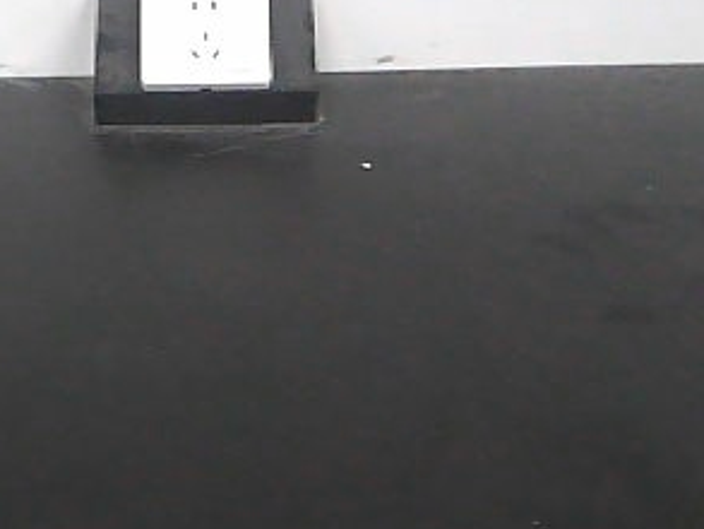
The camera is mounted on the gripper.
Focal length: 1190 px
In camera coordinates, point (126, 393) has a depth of 53.1 cm.
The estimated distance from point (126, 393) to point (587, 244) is 27.6 cm.
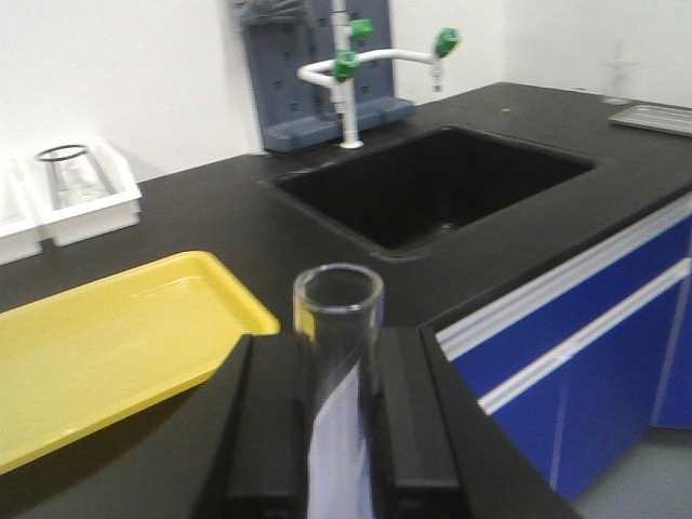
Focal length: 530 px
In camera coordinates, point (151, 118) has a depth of 111.8 cm.
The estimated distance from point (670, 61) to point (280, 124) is 92.1 cm.
